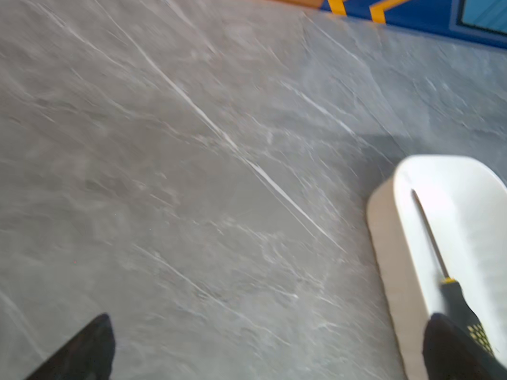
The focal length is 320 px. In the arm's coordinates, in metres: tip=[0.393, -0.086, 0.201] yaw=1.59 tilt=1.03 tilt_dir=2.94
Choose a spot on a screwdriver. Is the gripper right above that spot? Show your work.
Screwdriver: pixel (462, 313)
Going straight down, the gripper lands at: (190, 345)
Error right in the image ≈ 0.272 m
Error up in the image ≈ 0.024 m
Image right, in the arm's axes = (cos(yaw), sin(yaw)) = (cos(1.59), sin(1.59)) = (-0.019, 1.000)
Image up, in the arm's axes = (-sin(yaw), cos(yaw)) = (-1.000, -0.019)
Move = error right * image right + error up * image up = 0.272 * (-0.019, 1.000) + 0.024 * (-1.000, -0.019) = (-0.029, 0.272) m
New position = tip + move = (0.393, -0.086) + (-0.029, 0.272) = (0.364, 0.186) m
Distance to move = sqrt((-0.029)^2 + 0.272^2) = 0.274 m
Lined up (within 0.02 m)? 0.274 >= 0.02, so no
